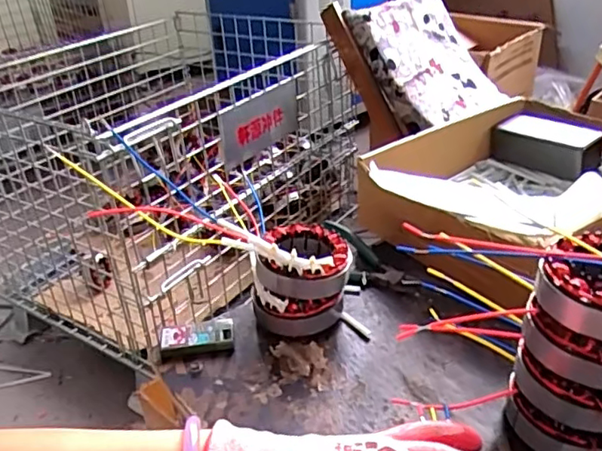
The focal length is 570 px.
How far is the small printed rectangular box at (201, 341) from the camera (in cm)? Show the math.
Endpoints: (159, 343), (234, 333)
True size ~ 7.0 cm
Size in pixels = sqrt((234 - 159)**2 + (343 - 333)**2) = 76 px
Distance from the camera = focal length * true size / size in pixels = 570 * 7.0 / 76 = 52.5 cm
